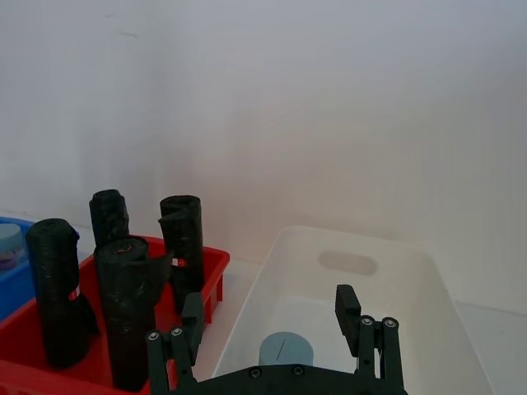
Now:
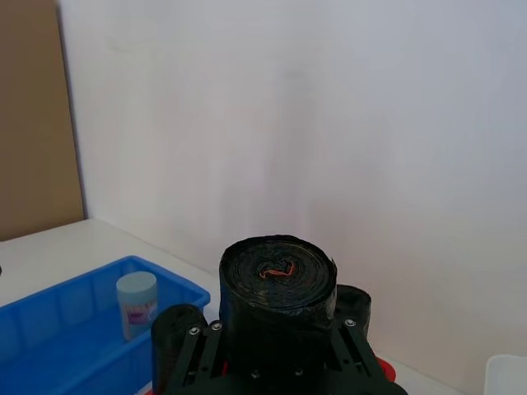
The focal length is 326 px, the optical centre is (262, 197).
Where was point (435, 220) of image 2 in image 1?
[249, 148]
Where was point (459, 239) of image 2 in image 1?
[265, 159]
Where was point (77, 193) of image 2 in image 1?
out of view
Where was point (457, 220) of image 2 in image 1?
[262, 146]
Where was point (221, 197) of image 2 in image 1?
[79, 151]
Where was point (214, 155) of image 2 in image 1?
[64, 111]
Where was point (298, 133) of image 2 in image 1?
[141, 87]
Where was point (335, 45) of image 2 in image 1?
[160, 11]
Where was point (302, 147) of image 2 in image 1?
[146, 99]
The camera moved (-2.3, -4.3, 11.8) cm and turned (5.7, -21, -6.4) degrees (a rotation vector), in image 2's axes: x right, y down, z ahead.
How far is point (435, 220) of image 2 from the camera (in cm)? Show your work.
Match in image 1: (249, 148)
Lens distortion: small
Corrected for the turn = (249, 148) rotated by (-5.7, 21, 6.4) degrees = (376, 185)
Parallax in x = 376 - 435 = -59 px
Pixels from centre = 376 - 262 = 114 px
Depth = (focal length * move right - pixels from centre * move ahead) / parallax = (326 * (-2.3) - 114 * 11.8) / (-59) = (-749.8 - 1345.2) / (-59) = -2095 / (-59) = 35.5 cm
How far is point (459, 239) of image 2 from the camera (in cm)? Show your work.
Match in image 1: (265, 159)
Lens distortion: small
Corrected for the turn = (265, 159) rotated by (-5.7, 21, 6.4) degrees = (393, 198)
Parallax in x = 393 - 459 = -66 px
Pixels from centre = 393 - 262 = 131 px
Depth = (focal length * move right - pixels from centre * move ahead) / parallax = (326 * (-2.3) - 131 * 11.8) / (-66) = (-749.8 - 1545.8) / (-66) = -2295.6 / (-66) = 34.8 cm
